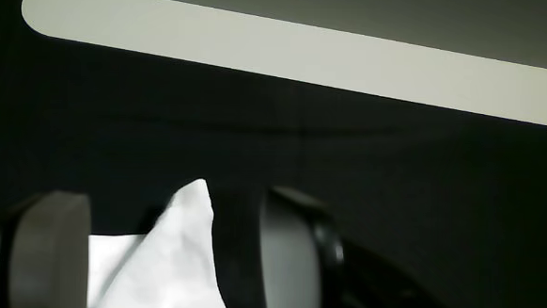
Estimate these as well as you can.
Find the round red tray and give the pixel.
Can't see any round red tray
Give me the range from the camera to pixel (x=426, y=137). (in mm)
412
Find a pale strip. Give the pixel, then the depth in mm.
(x=359, y=68), 432 millimeters
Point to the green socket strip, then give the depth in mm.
Green socket strip not found
